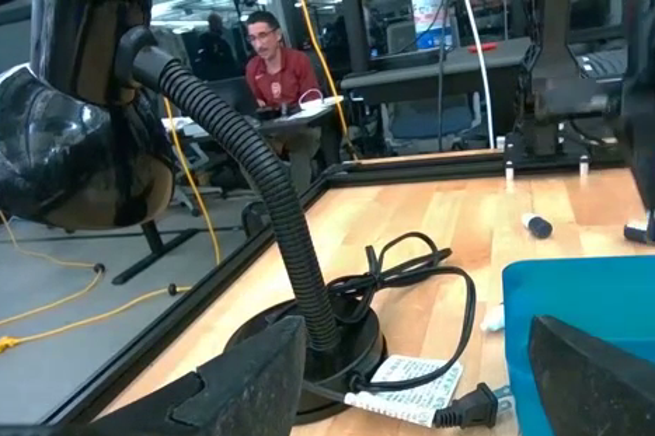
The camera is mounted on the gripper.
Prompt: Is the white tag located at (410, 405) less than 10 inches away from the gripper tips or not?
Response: yes

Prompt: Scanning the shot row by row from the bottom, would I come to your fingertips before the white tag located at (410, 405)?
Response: no

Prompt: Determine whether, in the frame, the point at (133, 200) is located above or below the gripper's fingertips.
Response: above

